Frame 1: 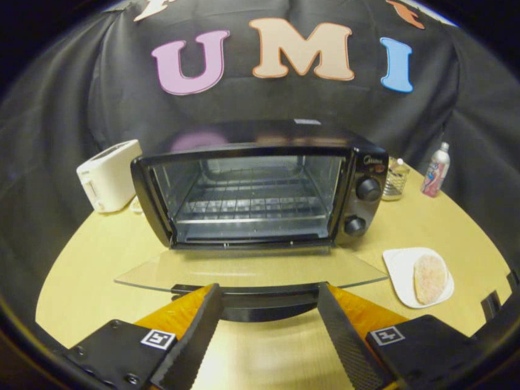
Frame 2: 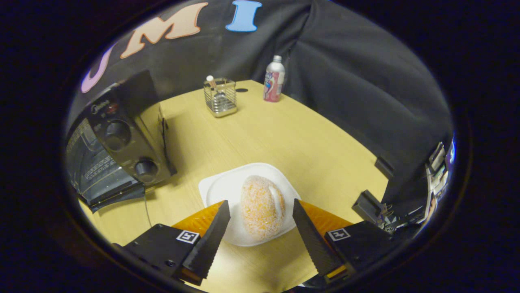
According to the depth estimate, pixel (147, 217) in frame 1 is 265 mm from the camera.
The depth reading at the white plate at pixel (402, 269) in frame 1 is 254 mm.
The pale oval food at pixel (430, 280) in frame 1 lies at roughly 220 mm from the camera.
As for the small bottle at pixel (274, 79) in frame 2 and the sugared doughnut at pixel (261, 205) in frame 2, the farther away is the small bottle.
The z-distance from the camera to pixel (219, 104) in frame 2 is 332 mm.
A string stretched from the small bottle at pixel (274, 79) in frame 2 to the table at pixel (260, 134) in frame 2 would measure 245 mm.
